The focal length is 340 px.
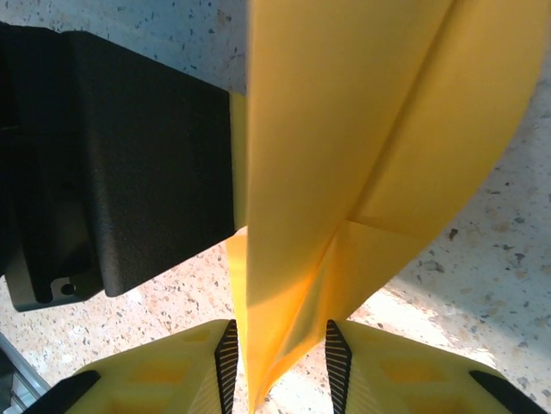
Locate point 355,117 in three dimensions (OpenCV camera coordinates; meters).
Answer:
(0.023, -0.027, 0.099)

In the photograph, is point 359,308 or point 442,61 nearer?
point 442,61

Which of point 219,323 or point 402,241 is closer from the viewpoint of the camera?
point 219,323

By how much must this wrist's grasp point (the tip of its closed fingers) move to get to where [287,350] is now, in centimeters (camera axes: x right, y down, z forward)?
(0.2, 1.7, 3.2)

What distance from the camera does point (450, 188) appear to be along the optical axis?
99mm

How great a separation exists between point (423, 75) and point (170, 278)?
136 mm

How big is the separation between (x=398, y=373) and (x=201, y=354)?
0.134 ft

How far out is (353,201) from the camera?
0.361ft

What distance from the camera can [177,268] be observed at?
160 millimetres

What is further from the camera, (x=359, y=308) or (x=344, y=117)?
(x=359, y=308)

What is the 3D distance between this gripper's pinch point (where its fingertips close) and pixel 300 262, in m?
0.03

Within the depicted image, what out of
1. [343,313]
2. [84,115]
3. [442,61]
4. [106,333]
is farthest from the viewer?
[106,333]

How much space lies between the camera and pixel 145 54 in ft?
0.47

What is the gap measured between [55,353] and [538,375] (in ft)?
0.90

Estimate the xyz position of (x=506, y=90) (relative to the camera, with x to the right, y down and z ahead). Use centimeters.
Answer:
(6.1, -3.1, 8.8)

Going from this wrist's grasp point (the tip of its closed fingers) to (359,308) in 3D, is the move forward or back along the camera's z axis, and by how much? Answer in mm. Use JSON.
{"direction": "forward", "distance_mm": 27}

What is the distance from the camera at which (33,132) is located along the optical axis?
70 mm

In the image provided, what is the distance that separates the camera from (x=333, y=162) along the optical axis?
0.10m

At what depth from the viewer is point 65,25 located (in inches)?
6.47

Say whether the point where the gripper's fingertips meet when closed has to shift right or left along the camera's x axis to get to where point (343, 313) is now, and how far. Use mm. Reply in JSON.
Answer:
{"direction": "right", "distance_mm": 23}

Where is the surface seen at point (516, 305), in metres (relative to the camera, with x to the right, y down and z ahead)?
(0.070, 0.028, 0.097)

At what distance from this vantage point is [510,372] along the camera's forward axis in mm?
101

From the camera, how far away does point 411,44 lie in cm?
9.0

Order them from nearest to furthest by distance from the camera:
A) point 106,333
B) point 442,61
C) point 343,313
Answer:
point 442,61
point 343,313
point 106,333

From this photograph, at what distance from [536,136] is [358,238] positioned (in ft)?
0.18

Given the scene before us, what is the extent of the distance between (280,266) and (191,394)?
57 millimetres

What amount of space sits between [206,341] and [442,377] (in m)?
0.05
